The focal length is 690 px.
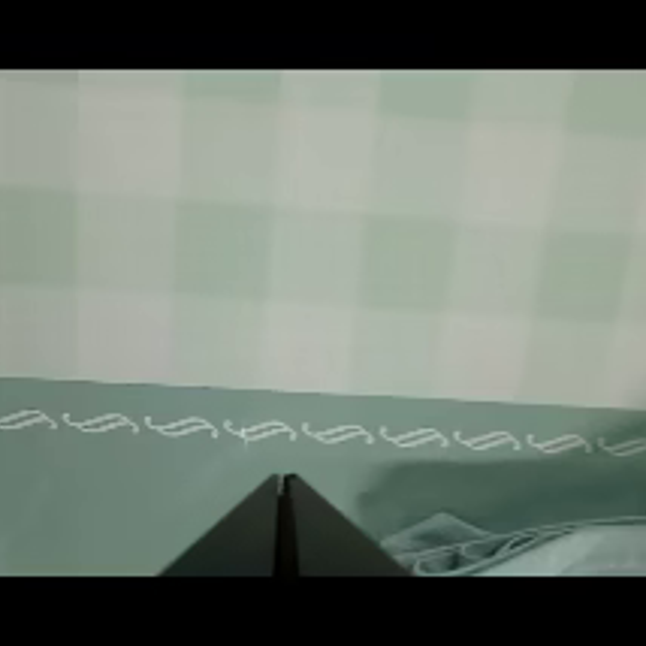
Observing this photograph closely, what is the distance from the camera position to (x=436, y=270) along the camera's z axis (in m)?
0.32

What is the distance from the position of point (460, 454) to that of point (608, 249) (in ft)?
0.38

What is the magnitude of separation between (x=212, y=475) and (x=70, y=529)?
7.2cm

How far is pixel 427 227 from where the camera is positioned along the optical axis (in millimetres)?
316

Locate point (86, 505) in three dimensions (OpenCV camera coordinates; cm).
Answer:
(-11.1, 8.6, 31.5)

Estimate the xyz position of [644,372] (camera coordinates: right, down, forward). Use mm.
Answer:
(153, 24, 343)

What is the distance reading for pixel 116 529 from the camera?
319 millimetres

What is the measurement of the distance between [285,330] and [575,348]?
13.8 centimetres

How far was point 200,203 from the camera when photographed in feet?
0.98

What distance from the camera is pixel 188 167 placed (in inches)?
11.64

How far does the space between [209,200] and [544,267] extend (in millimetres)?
155

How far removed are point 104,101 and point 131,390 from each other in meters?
0.12

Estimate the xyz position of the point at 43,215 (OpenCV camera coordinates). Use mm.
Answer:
(-118, -46, 289)

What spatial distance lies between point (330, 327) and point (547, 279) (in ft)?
0.34

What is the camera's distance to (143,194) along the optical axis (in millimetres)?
295

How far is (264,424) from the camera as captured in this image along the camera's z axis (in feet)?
1.05

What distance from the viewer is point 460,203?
0.32m

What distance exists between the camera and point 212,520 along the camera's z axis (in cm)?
32.6
